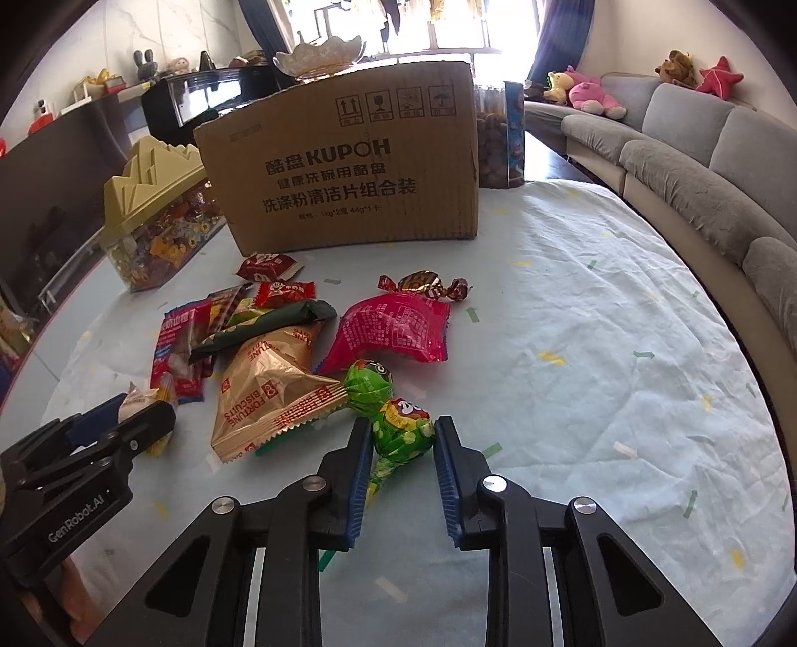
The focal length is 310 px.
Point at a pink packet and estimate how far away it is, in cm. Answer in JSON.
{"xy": [393, 328], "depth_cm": 14.1}
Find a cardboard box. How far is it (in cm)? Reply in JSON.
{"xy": [344, 168], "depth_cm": 20.2}
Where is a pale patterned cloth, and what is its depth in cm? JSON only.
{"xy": [597, 374], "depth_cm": 14.0}
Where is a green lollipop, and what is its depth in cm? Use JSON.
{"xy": [401, 433], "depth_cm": 10.6}
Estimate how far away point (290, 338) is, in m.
0.14
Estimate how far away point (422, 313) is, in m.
0.15
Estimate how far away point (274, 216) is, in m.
0.24
